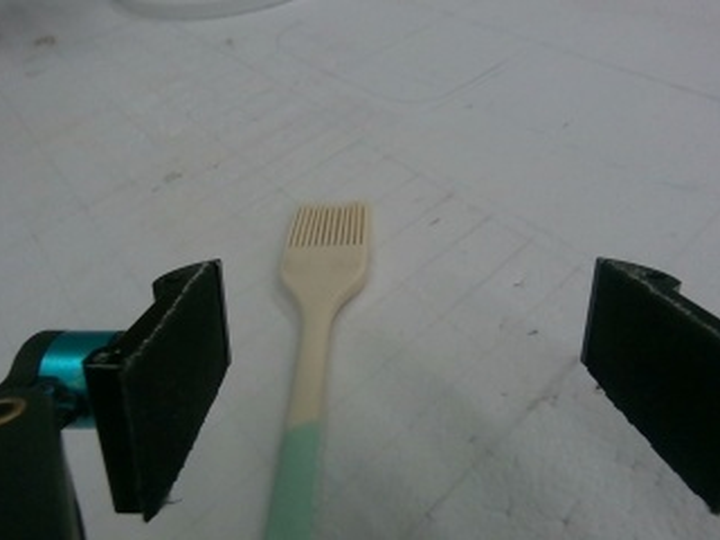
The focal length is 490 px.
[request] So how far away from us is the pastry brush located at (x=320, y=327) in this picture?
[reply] 162 millimetres
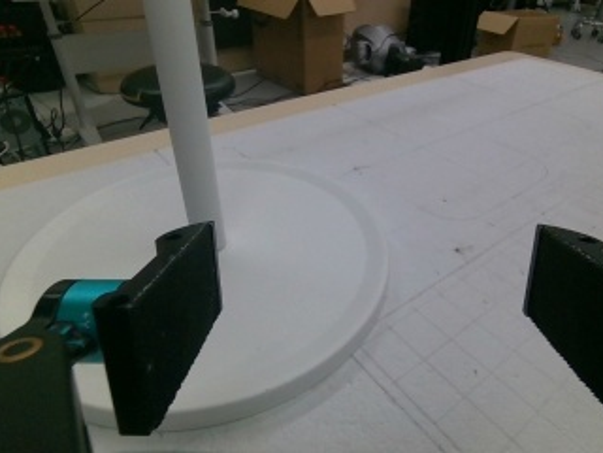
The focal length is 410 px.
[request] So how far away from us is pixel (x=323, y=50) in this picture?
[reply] 2278 millimetres
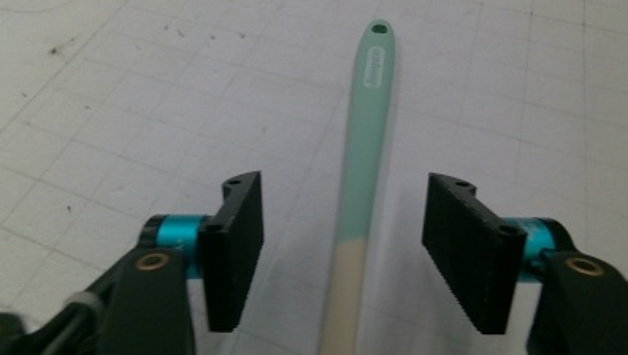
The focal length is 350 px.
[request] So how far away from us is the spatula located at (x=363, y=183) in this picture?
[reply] 124 millimetres
